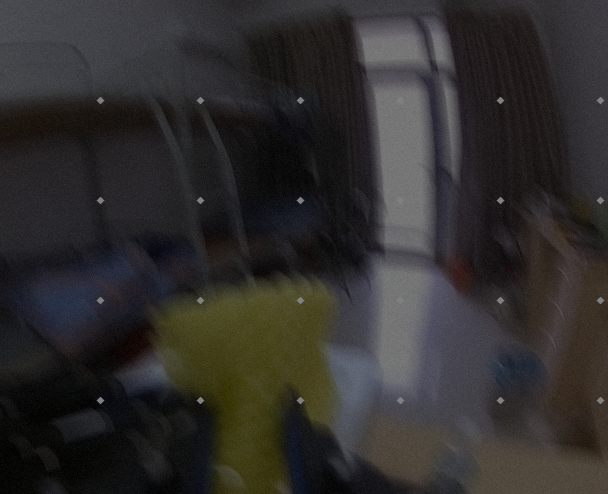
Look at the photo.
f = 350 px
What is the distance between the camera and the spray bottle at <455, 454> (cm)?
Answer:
approx. 21cm
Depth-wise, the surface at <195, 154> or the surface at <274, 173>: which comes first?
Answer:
the surface at <195, 154>
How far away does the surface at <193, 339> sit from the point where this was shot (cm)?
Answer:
approx. 9cm
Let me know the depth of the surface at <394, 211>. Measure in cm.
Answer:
approx. 358cm
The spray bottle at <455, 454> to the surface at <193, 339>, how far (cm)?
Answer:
approx. 23cm
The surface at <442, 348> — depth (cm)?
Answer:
approx. 189cm
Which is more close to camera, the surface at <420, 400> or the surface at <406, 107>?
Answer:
the surface at <420, 400>
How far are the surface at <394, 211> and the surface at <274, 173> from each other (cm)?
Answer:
approx. 136cm
